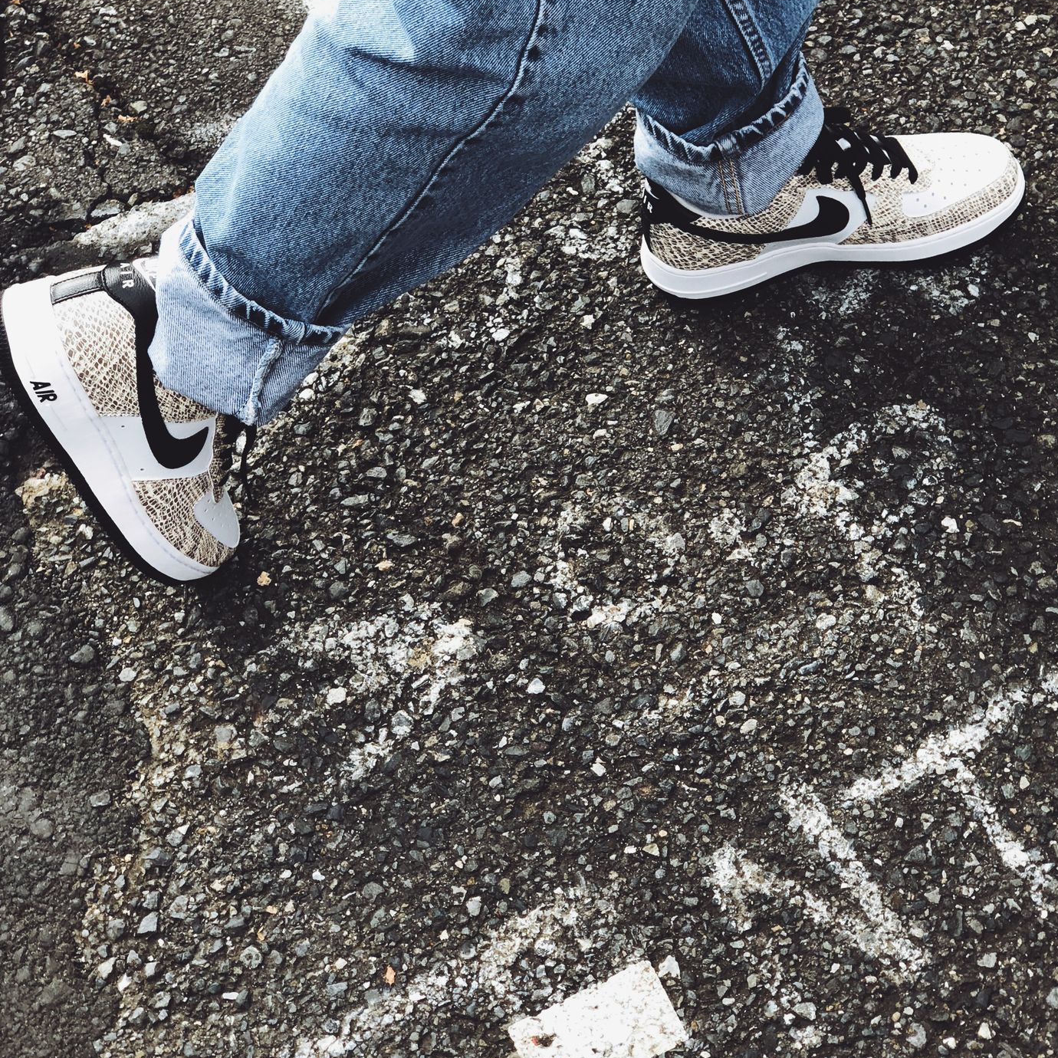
Who's closer to the camera, the black shoelace near (855, 155) or the rolled jean cuff near (226, 336)? Return JSON.
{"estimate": "rolled jean cuff"}
Do you know how wide the nike air force 1 sneaker near (839, 211) is? (Unit: cm) Return JSON.
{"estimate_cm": 12}
What is the longest dimension of the rubber outsole near (823, 261)? (Unit: cm) Return JSON.
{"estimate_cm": 30}
Which has more distance from the camera: the nike air force 1 sneaker near (839, 211) or the small white paper scrap near (597, 1034)? Return JSON.
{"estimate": "nike air force 1 sneaker"}
Give the depth of the rubber outsole near (823, 261) relative to the camera. (Unit: cm) Return JSON.
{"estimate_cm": 139}
